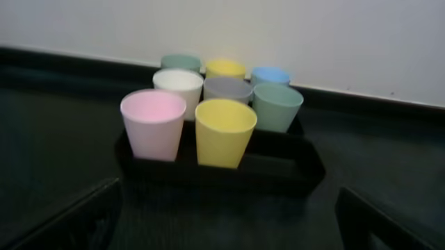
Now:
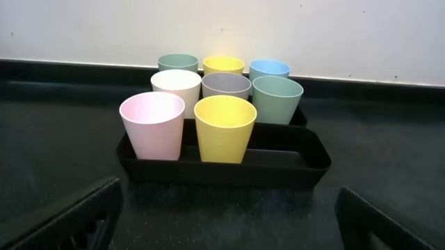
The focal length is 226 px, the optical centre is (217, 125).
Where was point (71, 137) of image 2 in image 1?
[68, 130]
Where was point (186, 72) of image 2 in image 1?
[188, 73]
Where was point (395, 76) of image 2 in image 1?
[392, 93]
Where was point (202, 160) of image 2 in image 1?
[199, 163]
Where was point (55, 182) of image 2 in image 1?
[49, 175]
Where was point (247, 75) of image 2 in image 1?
[249, 81]
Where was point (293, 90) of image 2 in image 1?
[292, 99]
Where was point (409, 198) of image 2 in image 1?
[399, 213]
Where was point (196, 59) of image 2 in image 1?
[199, 61]
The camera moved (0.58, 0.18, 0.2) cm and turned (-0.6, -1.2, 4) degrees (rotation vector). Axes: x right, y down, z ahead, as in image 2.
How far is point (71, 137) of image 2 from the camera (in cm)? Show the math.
In image 1: (68, 130)
Lens distortion: small
With the camera's turn undone = (68, 130) rotated by (0.6, 1.2, -4) degrees = (75, 138)
Shift in x = 75 - 71 = 4 px, too small to triangulate
Depth by eye ~ 35.8 cm
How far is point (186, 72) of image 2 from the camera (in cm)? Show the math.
In image 1: (188, 73)
Lens distortion: small
With the camera's turn undone = (188, 73) rotated by (0.6, 1.2, -4) degrees = (189, 73)
Shift in x = 189 - 186 = 3 px, too small to triangulate
Depth by eye ~ 38.1 cm
